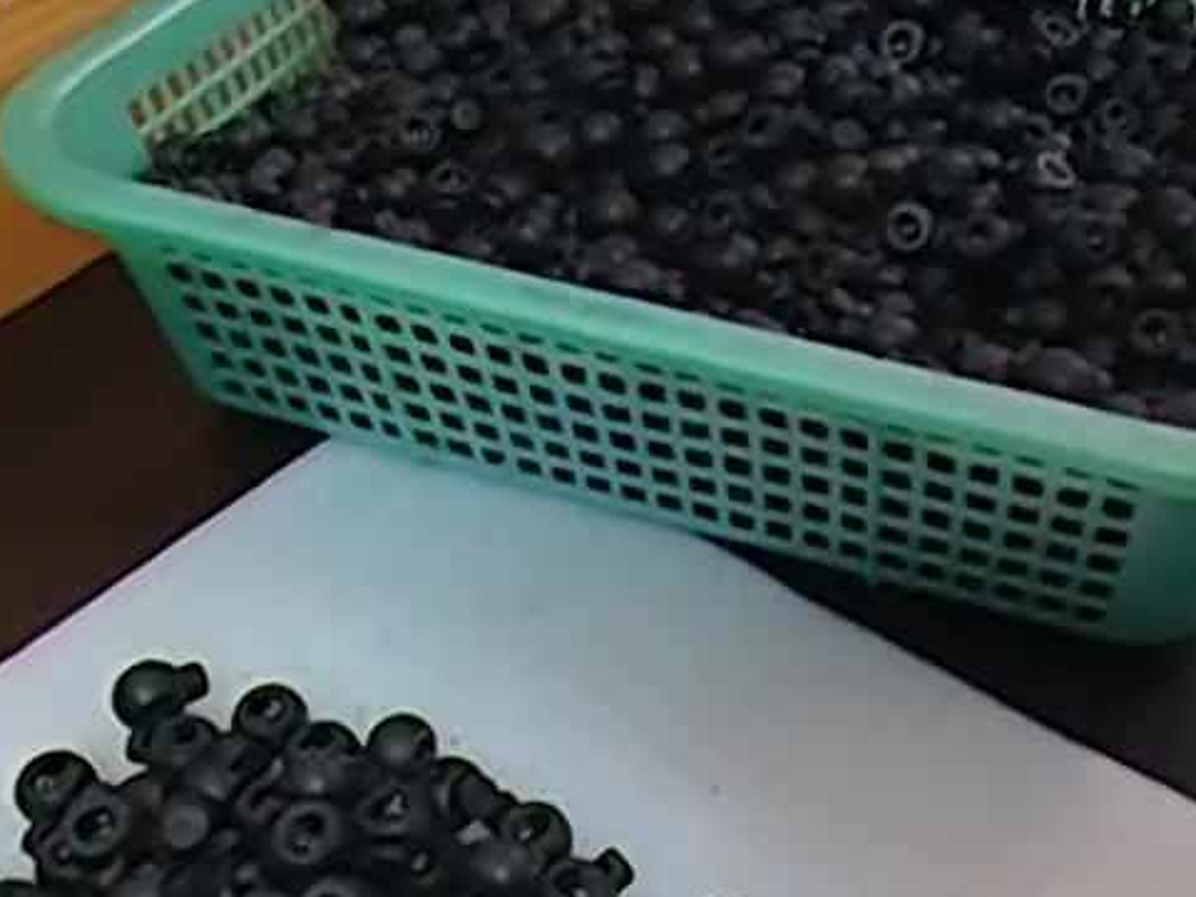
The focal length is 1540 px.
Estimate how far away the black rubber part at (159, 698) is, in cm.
38.5
